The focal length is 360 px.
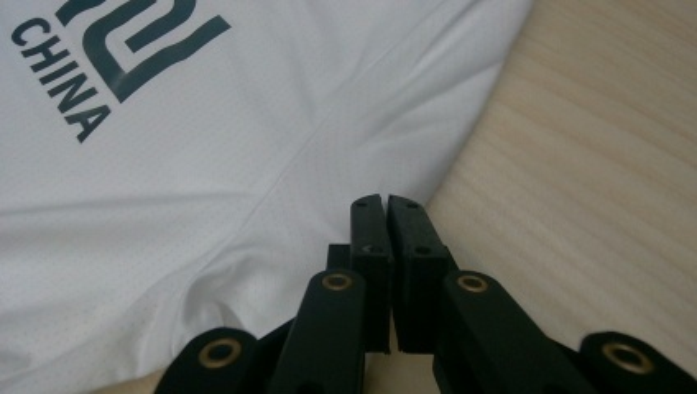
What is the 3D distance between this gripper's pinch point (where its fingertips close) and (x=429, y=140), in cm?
3.8

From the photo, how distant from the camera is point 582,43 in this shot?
0.15m

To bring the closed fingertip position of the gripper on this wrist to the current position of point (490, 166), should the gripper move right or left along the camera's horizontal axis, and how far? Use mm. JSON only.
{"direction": "right", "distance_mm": 46}

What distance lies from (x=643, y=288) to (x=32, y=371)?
190mm

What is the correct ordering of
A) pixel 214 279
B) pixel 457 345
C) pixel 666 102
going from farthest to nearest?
pixel 666 102 > pixel 214 279 > pixel 457 345

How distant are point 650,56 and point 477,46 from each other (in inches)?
2.85

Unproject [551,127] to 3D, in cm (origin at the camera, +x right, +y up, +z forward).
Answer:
(8.1, 2.8, 14.1)

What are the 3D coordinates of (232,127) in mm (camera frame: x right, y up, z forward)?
(-48, 29, 148)

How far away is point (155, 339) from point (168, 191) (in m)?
0.06

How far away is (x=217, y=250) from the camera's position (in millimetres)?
113

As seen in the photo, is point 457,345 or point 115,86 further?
point 115,86

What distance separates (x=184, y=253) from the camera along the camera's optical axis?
4.54 inches

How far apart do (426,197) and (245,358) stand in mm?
84

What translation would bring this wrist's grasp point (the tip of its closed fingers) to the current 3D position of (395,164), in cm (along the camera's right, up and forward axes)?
(0.8, 1.8, 1.4)

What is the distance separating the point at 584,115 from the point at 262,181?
0.13 m

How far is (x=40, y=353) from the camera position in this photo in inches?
3.91

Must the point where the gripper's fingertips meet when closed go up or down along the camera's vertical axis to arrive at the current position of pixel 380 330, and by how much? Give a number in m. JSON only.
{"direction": "down", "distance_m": 0.023}

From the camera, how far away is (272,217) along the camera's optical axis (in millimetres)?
118

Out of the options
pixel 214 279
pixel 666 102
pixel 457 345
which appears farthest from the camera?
pixel 666 102

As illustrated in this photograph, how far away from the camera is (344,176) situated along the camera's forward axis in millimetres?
127

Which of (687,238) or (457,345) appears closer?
(457,345)

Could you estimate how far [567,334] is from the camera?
11.9cm

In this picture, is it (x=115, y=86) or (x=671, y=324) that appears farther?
(x=115, y=86)

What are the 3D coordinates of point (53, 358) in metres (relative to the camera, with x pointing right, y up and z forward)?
(-0.082, -0.045, 0.099)

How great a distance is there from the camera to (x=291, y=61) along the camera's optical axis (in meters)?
0.16

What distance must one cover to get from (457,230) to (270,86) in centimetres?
9.7

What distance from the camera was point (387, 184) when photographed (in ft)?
0.41
